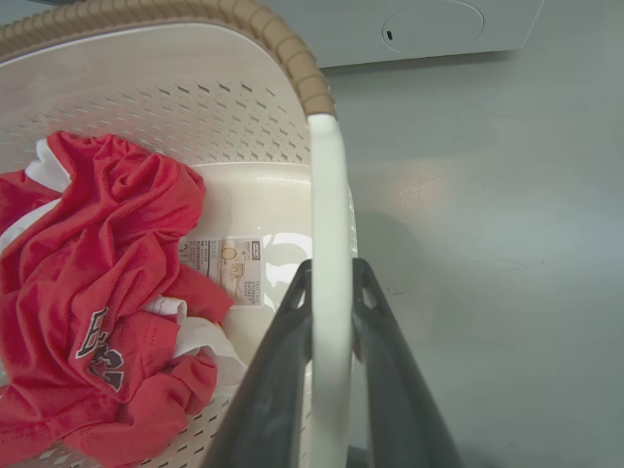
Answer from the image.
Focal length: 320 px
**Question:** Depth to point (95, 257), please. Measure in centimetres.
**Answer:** 19 cm

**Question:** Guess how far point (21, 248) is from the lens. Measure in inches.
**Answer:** 8 in

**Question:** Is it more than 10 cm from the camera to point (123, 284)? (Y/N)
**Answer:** Y

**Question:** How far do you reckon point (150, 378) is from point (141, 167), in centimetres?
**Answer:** 12 cm

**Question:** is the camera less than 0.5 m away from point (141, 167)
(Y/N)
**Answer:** Y

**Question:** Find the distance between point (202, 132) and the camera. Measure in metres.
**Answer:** 0.22 m

